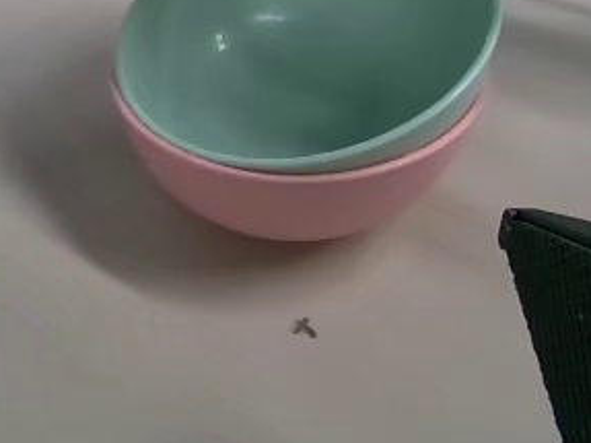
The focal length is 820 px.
What depth does the camera see the pink bowl at x=289, y=192 at? 0.250 metres.
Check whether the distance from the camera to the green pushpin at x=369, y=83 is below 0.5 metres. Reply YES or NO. Not visible.
Looking at this photo, what's the depth of the surface at x=221, y=417? 0.248 metres.
Depth reading at the surface at x=379, y=145? 0.241 metres.
